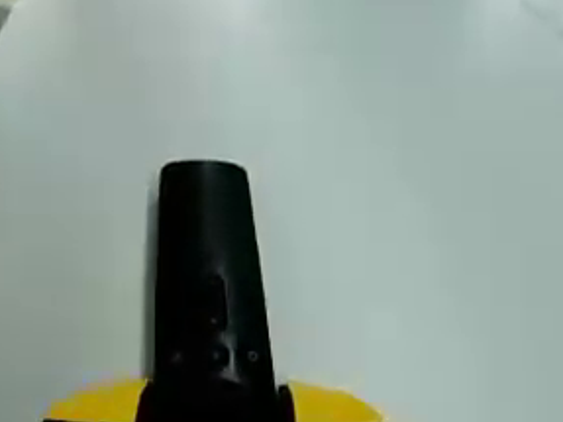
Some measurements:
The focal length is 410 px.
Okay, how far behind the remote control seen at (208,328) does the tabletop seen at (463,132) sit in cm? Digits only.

10.9

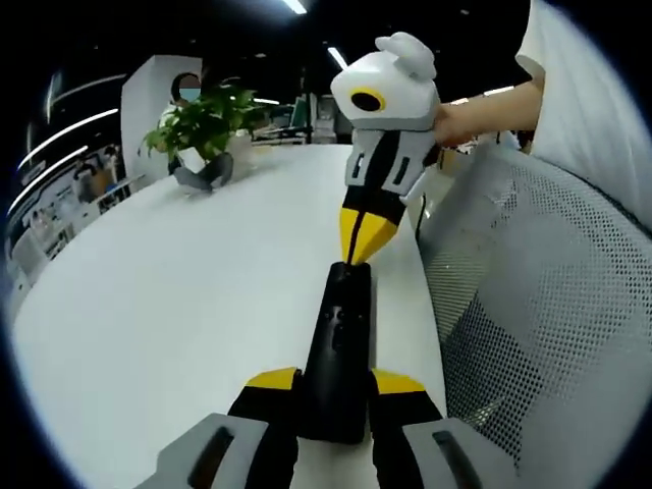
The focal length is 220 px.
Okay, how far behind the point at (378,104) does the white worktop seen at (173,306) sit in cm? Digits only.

4.4

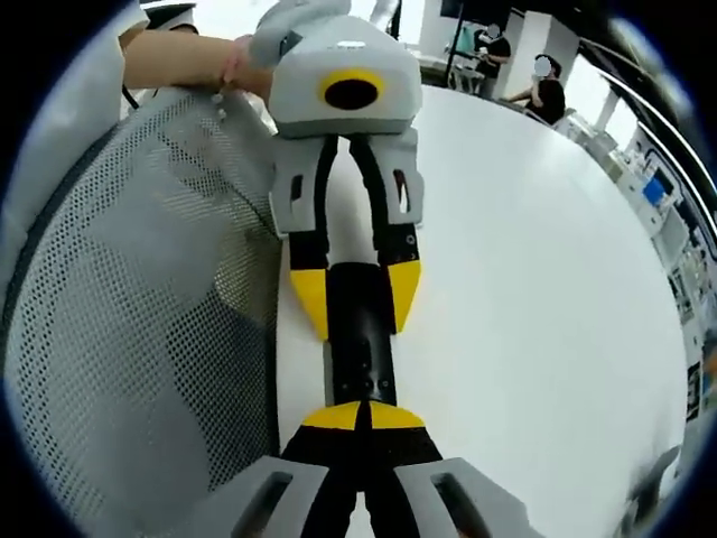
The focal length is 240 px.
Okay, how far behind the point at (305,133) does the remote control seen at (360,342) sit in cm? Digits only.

3.7

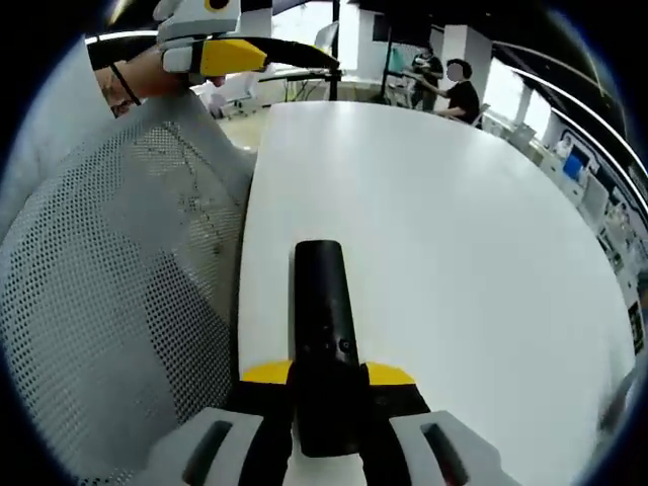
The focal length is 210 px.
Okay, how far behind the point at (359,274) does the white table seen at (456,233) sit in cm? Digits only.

3.5

